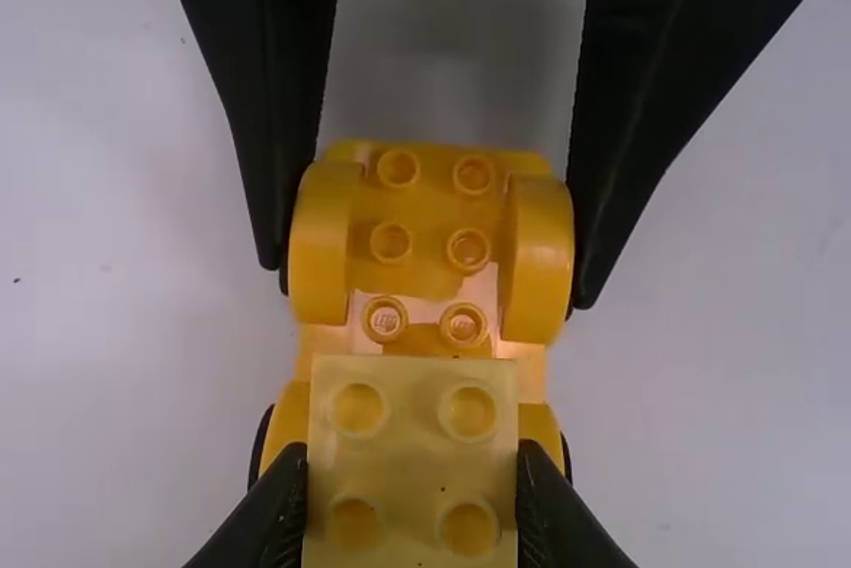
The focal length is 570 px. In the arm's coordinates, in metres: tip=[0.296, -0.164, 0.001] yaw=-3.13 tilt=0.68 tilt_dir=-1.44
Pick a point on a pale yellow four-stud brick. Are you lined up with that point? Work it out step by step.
Pale yellow four-stud brick: pixel (415, 411)
Spot straight below the gripper: (400, 476)
Gap right in the picture: about 0.003 m
Gap up in the picture: about 0.011 m
Picture right, in the arm's axes = (cos(yaw), sin(yaw)) = (cos(-3.13), sin(-3.13)) = (-1.000, -0.012)
Picture up, in the arm's axes = (-sin(yaw), cos(yaw)) = (0.012, -1.000)
Move = gap right * picture right + gap up * picture up = 0.003 * (-1.000, -0.012) + 0.011 * (0.012, -1.000) = (-0.003, -0.011) m
Target = tip + move = (0.296, -0.164) + (-0.003, -0.011) = (0.293, -0.175) m
Length of the move = sqrt((-0.003)^2 + (-0.011)^2) = 0.011 m
Lined up (within 0.02 m)? 0.011 < 0.02, so yes
